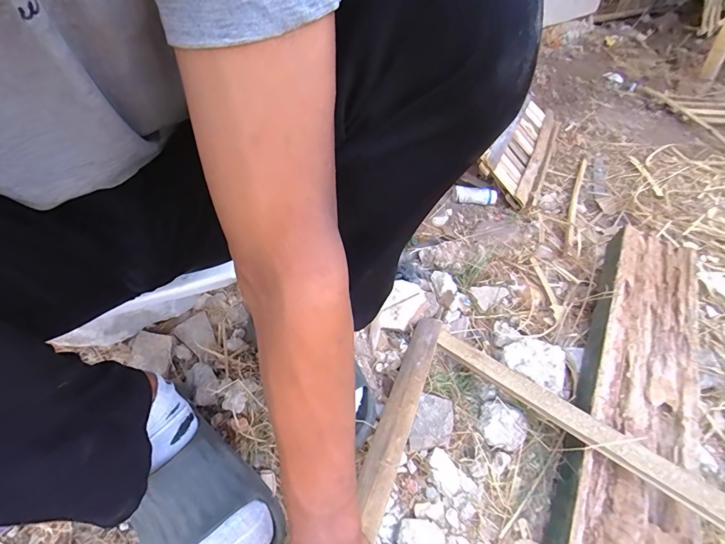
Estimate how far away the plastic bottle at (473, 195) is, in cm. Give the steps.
Opposite edges: (454, 194), (497, 197)
Real span ~ 9.5 cm
Apparent span = sqrt((497 - 454)**2 + (197 - 194)**2) = 43 px
Focal length ~ 350 px
Depth = focal length * real span / apparent span = 350 * 9.5 / 43 = 77.3 cm
